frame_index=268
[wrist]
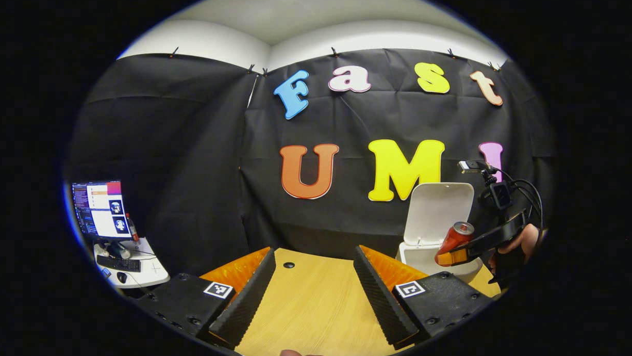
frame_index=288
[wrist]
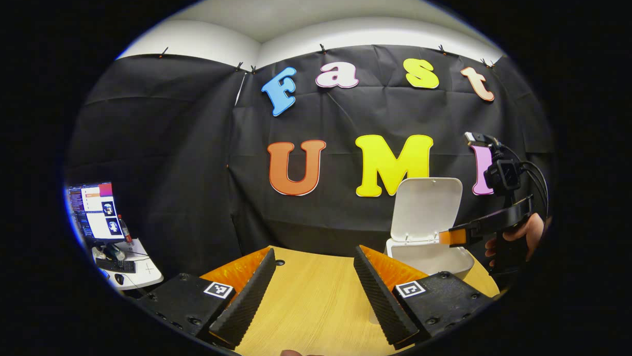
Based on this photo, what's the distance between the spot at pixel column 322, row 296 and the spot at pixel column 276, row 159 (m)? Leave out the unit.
0.78
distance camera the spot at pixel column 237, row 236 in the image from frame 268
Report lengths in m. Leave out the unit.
0.93
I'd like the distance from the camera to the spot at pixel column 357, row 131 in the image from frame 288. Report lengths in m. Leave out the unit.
0.75
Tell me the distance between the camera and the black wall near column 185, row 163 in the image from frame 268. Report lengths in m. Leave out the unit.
0.65
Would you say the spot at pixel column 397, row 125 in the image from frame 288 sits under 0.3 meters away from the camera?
no
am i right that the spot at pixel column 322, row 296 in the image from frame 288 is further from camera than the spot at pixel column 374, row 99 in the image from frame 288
no
